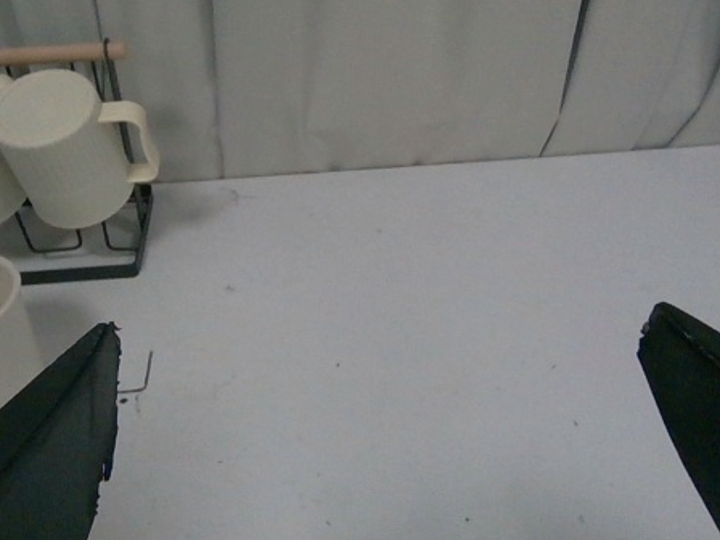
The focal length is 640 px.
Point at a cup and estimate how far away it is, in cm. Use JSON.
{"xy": [53, 130], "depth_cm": 42.8}
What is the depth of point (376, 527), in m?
0.338
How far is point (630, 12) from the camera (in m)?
0.565
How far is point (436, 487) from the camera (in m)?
0.357
